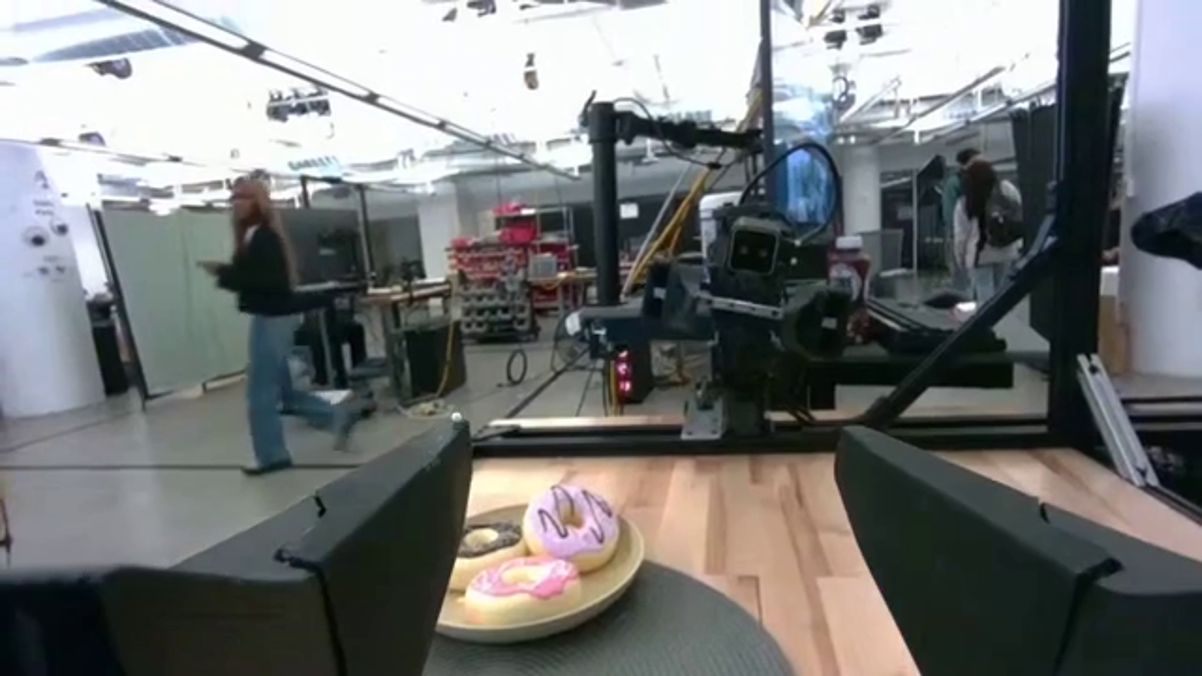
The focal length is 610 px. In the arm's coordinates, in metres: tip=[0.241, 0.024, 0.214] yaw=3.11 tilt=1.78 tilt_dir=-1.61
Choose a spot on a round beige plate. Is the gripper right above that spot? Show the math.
Round beige plate: at (603, 584)
Where the gripper would land: below the image
Gap right in the image ~ -0.030 m
Gap up in the image ~ 0.273 m
Image right, in the arm's axes = (cos(yaw), sin(yaw)) = (cos(3.11), sin(3.11)) = (-1.000, 0.032)
Image up, in the arm's axes = (-sin(yaw), cos(yaw)) = (-0.032, -1.000)
Move = gap right * image right + gap up * image up = -0.030 * (-1.000, 0.032) + 0.273 * (-0.032, -1.000) = (0.021, -0.274) m
Target = tip + move = (0.241, 0.024) + (0.021, -0.274) = (0.262, -0.250) m
Length of the move = sqrt(0.021**2 + (-0.274)**2) = 0.275 m
Lined up (within 0.02 m)? 0.275 >= 0.02, so no
